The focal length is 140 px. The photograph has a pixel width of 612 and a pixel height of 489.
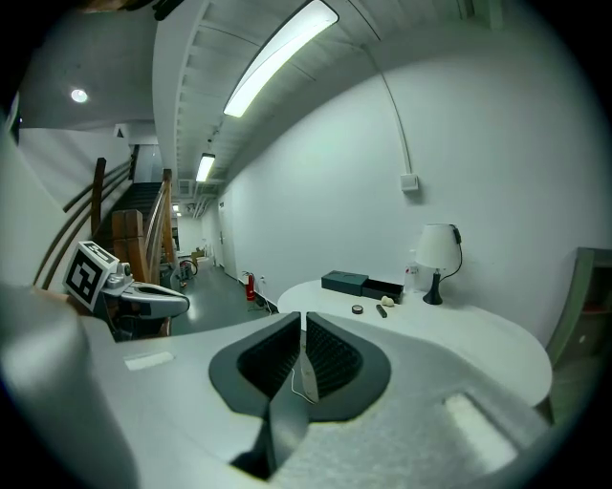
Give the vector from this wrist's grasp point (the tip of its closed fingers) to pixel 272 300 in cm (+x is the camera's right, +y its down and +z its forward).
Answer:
(-42.1, 74.0, 171.6)

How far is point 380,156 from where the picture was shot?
28.15 inches

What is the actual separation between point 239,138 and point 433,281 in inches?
103.43

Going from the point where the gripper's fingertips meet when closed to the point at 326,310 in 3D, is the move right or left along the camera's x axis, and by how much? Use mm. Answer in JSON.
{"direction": "right", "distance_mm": 103}

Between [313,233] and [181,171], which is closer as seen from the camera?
[313,233]

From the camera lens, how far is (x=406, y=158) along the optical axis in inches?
23.95

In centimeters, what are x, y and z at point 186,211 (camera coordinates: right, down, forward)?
(-378.3, -95.5, 387.0)

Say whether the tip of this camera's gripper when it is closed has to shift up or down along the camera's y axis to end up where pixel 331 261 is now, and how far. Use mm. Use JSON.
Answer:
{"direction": "down", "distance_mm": 100}

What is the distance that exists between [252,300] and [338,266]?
1676mm

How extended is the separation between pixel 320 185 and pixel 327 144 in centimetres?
32.0

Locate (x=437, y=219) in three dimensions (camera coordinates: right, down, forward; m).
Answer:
(0.654, -0.108, 0.557)

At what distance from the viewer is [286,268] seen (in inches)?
59.30

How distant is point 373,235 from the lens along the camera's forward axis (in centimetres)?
82.4

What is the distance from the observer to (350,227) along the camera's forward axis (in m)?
0.932

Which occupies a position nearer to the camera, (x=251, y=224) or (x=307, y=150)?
(x=307, y=150)

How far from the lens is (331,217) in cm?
103.5

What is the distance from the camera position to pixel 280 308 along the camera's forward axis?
2.047 ft

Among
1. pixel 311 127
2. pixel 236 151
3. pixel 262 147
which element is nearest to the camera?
pixel 311 127

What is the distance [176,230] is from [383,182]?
18.020 feet

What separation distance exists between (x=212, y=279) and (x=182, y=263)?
0.946 m

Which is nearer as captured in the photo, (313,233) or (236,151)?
(313,233)

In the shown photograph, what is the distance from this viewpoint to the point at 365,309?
1.835 feet

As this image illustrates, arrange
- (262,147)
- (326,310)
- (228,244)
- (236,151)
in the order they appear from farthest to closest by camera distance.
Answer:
(228,244) → (236,151) → (262,147) → (326,310)

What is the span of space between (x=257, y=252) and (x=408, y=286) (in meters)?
1.769

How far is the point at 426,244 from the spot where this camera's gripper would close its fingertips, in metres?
0.654

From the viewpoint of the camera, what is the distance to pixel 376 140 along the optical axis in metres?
0.710

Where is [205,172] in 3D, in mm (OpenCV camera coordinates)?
(-1694, -1178, 2052)
